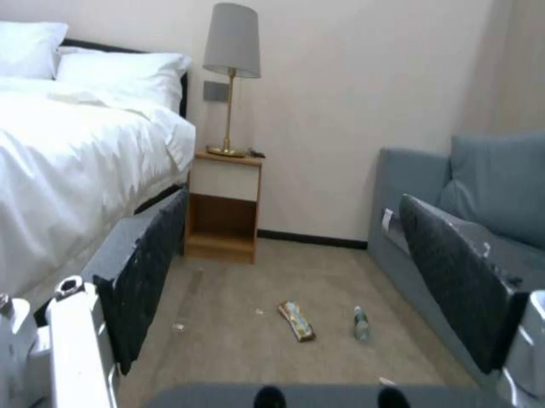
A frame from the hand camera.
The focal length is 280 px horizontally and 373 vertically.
Q: Report the depth value at pixel (244, 272).
A: Close to 1.48 m.
Q: Between pixel (76, 237) and pixel (166, 154), what's the distance?
A: Just about 0.69 m.
Q: What distance is pixel (322, 32) from the camera at?
A: Maybe 1.80 m.
Q: Of pixel (334, 145) and pixel (76, 237), which lies nearer to the camera?
A: Pixel (76, 237) is nearer the lens.
Q: How far away from the viewer does pixel (166, 154) sit?
A: Around 1.18 m.
Q: What is the true 3D distance from pixel (334, 145) to pixel (244, 272)?
A: My estimate is 0.93 m.
Q: does the camera sit more than 0.9 m from pixel (182, 152)
A: Yes.
